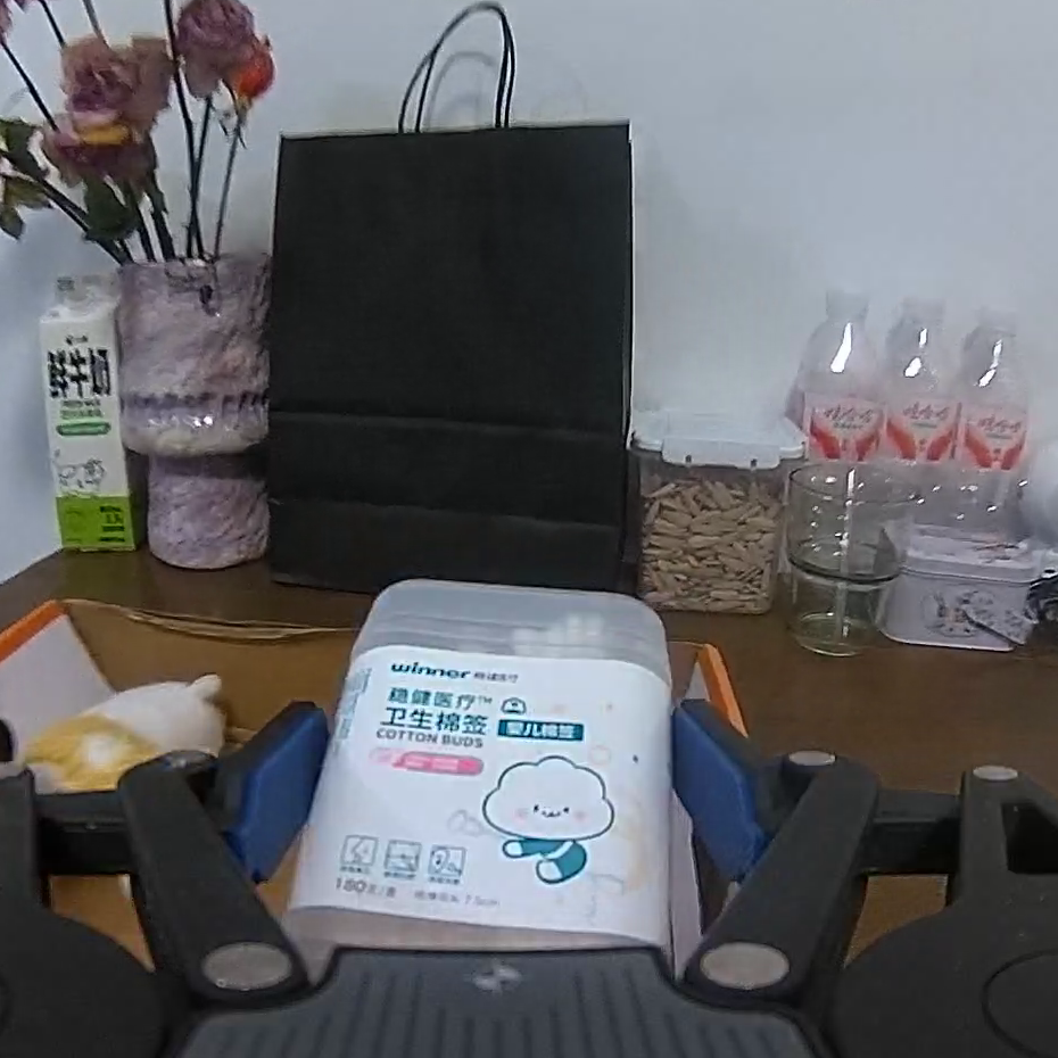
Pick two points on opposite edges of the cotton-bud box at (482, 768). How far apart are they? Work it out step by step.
True size ~ 5.1 cm
Opposite edges: (321, 774), (671, 761)
Size in the image = sqrt((671 - 321)**2 + (774 - 761)**2) = 350 px
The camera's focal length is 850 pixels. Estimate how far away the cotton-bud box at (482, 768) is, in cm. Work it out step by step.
Distance from the camera = focal length * true size / size in the image = 850 * 5.1 / 350 = 12.4 cm
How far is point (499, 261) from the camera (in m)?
0.531
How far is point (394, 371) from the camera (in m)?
0.567
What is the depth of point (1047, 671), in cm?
47.4
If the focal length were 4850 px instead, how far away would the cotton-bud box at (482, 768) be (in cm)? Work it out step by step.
Distance from the camera = focal length * true size / size in the image = 4850 * 5.1 / 350 = 70.7 cm
